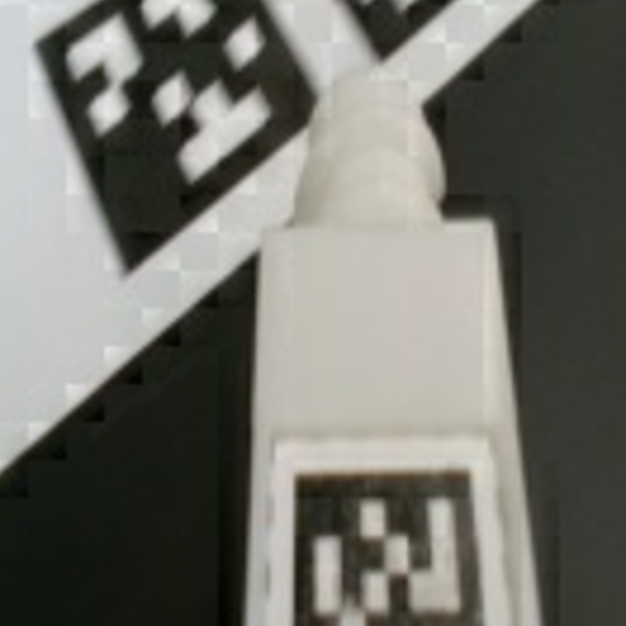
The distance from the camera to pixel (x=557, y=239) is 147 millimetres.
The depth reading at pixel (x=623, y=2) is 174 millimetres.
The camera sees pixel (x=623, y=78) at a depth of 165 millimetres.
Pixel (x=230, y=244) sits 149 millimetres from the camera.
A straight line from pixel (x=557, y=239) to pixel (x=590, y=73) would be 31 millimetres long.
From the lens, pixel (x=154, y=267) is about 147 millimetres away.
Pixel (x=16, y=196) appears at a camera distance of 154 millimetres.
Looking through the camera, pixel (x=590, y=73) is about 165 millimetres away.
